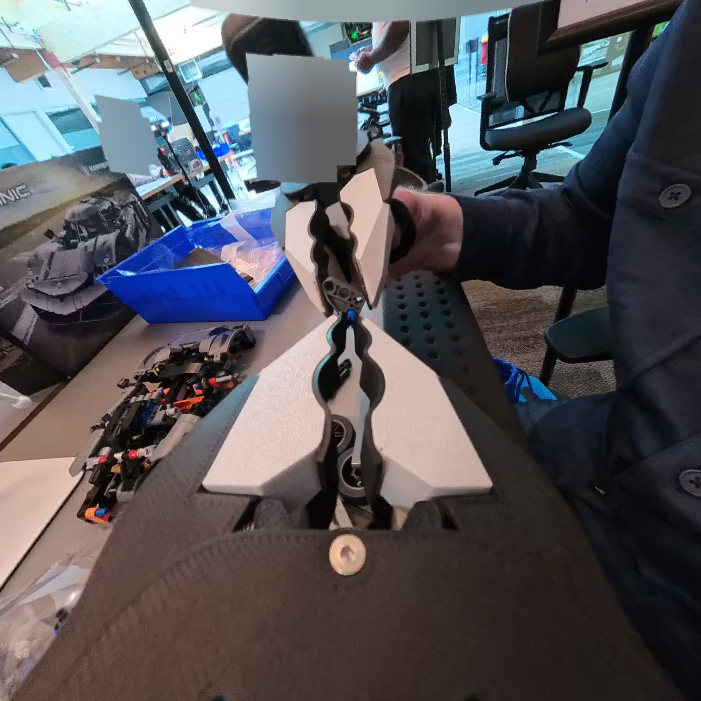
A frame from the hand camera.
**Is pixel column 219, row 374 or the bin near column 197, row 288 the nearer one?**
pixel column 219, row 374

